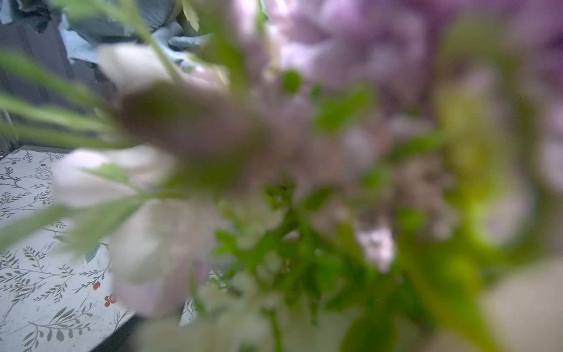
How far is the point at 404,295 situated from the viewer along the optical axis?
0.195ft

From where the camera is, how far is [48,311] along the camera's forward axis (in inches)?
9.89

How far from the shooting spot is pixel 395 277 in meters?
0.06

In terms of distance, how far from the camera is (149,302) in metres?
0.07

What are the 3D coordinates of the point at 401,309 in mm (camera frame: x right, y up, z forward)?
(36, -38, 59)

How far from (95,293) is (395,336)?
0.38 m

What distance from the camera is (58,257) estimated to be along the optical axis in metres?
0.30

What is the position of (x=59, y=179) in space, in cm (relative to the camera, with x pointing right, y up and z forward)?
(-7.5, -0.1, 6.7)

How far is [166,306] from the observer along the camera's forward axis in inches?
2.69

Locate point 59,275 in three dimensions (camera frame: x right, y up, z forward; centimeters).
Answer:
(-32.0, -13.2, 28.2)

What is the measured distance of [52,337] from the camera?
0.23 meters

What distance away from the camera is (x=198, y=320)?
6.9cm

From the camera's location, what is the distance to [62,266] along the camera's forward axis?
29.0cm

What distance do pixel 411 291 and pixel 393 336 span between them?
14 mm
